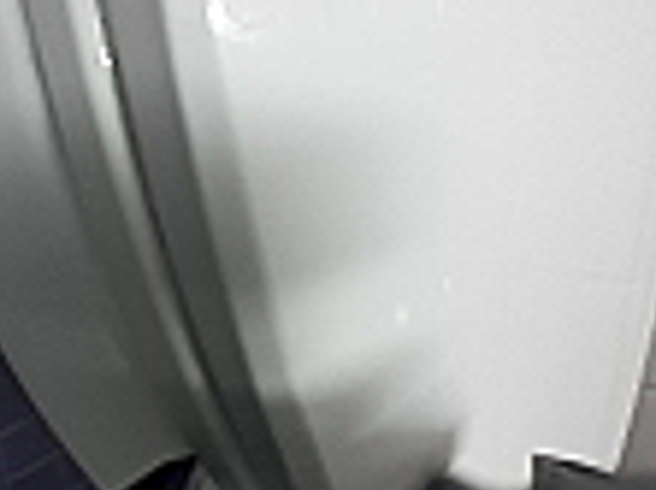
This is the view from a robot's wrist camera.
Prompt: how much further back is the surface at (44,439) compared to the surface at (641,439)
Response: about 8.9cm

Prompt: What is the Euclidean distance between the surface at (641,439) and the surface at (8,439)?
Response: about 56.1cm

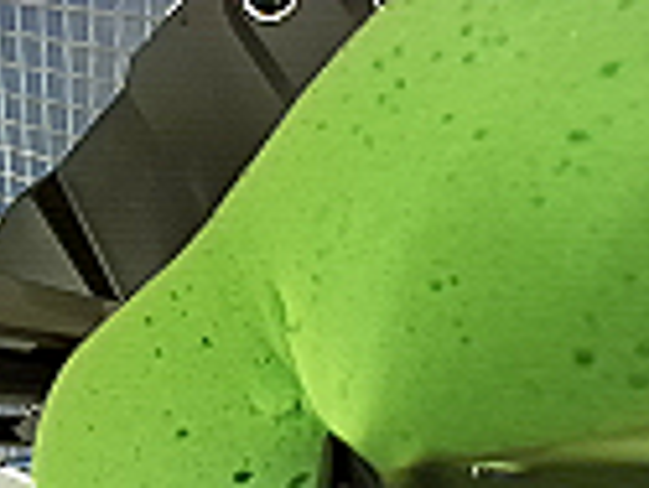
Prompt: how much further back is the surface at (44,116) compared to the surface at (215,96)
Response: about 39.6cm

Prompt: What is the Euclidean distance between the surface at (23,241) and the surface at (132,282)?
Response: about 15.4cm

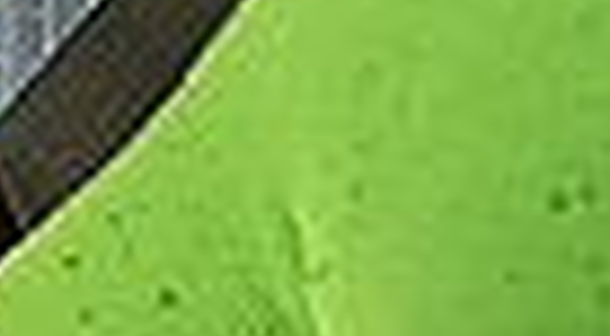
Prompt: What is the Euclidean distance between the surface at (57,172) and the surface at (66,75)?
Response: about 5.8cm

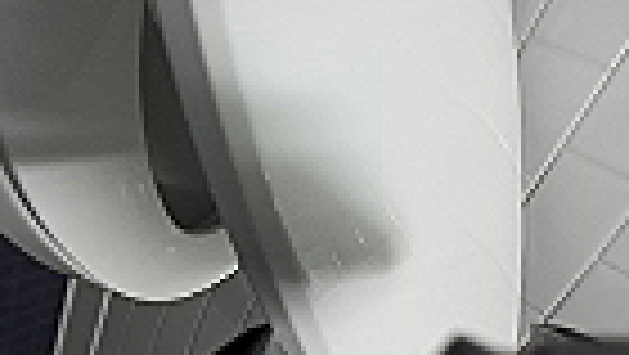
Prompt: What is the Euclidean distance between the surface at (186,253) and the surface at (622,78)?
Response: about 43.0cm

